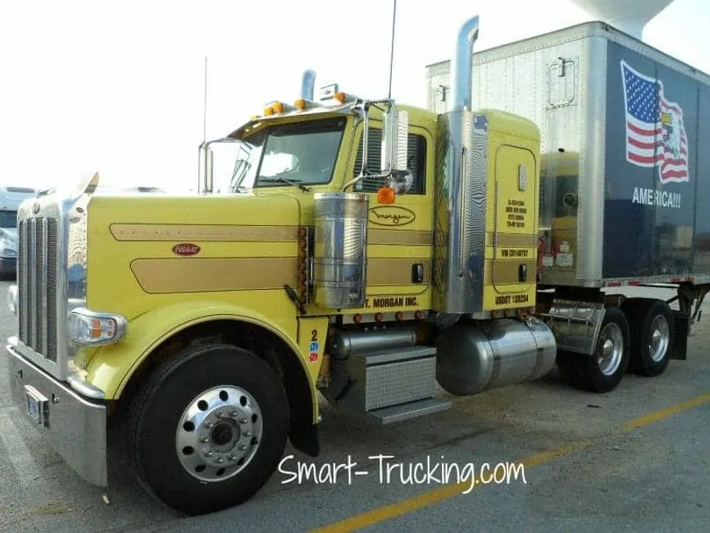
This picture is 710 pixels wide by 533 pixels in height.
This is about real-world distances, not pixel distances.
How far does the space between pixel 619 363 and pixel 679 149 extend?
2.72 m

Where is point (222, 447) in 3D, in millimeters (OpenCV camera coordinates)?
(-793, 1083, 4028)

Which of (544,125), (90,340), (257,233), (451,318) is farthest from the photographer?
(544,125)

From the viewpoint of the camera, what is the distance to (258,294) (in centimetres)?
452

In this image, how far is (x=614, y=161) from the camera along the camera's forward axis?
7024 mm

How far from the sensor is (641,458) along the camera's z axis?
5138 millimetres

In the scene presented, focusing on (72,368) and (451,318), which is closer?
(72,368)

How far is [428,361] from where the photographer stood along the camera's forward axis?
17.5 ft

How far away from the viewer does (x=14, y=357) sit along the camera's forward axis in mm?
4765

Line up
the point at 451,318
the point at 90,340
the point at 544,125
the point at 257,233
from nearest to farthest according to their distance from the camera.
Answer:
the point at 90,340 → the point at 257,233 → the point at 451,318 → the point at 544,125

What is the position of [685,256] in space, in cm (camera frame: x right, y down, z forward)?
(418, -13, 849)

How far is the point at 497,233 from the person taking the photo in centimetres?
591

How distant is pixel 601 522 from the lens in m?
4.00

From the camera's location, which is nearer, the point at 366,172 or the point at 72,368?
the point at 72,368

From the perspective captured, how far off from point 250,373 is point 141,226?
1114 mm

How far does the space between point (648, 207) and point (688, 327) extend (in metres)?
2.06

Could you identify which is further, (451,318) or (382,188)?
(451,318)

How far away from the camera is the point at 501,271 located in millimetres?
6002

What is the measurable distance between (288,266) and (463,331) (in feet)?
6.68

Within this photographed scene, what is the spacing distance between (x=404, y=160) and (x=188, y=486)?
2458 mm

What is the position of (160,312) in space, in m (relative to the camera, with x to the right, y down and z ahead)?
(-1.16, 0.27, 4.00)

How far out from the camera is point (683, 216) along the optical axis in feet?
27.5

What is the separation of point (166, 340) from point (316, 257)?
122 cm
